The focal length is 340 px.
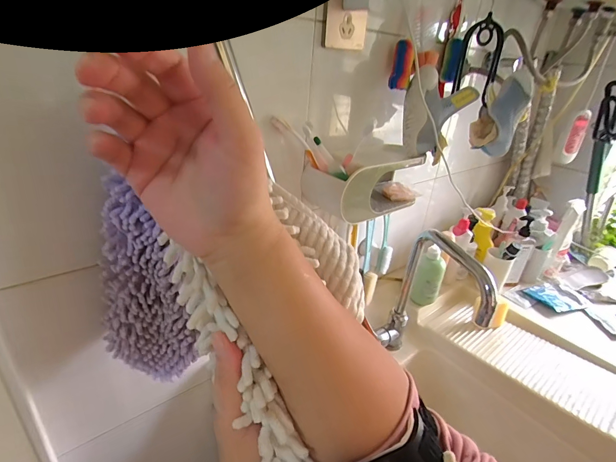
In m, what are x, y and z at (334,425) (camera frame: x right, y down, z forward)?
(0.015, 0.114, 0.200)

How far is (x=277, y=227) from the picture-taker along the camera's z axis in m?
0.211

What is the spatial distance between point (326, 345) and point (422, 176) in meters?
1.059

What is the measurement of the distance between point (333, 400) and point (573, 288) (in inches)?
42.82

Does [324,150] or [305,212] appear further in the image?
[324,150]

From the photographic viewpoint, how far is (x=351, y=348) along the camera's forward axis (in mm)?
209

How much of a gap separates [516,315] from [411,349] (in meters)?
0.293

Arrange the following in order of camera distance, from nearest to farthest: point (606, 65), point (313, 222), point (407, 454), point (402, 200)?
1. point (407, 454)
2. point (313, 222)
3. point (402, 200)
4. point (606, 65)

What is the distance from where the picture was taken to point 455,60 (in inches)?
27.53

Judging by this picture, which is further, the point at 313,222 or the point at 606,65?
the point at 606,65

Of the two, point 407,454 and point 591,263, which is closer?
point 407,454

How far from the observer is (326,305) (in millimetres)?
216

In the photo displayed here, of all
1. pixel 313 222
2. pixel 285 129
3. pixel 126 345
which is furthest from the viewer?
pixel 285 129

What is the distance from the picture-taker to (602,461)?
58.1 centimetres

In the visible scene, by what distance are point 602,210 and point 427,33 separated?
107.5 cm

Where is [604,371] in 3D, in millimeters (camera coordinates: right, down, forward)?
(641, 303, 736)

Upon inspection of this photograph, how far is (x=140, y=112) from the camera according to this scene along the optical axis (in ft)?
0.639

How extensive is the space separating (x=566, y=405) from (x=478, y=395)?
155mm

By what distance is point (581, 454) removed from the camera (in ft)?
1.981

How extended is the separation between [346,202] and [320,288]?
0.319m

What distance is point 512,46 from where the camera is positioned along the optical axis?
0.766m

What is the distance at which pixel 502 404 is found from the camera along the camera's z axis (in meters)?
0.704

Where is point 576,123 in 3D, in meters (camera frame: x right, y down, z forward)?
(0.715, -0.287, 0.908)
